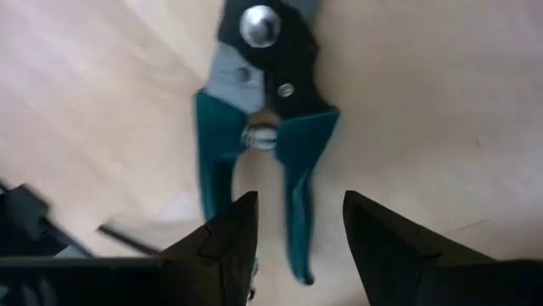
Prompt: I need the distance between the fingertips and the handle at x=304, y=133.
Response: About 2.7 centimetres from the handle at x=304, y=133.

